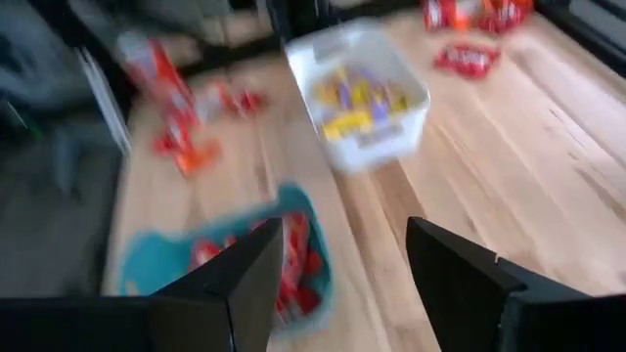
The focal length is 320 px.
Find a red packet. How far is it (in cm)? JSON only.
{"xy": [468, 59], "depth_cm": 48.7}
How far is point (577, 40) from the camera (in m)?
0.47
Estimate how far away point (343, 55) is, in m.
0.49
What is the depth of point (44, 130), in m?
0.61
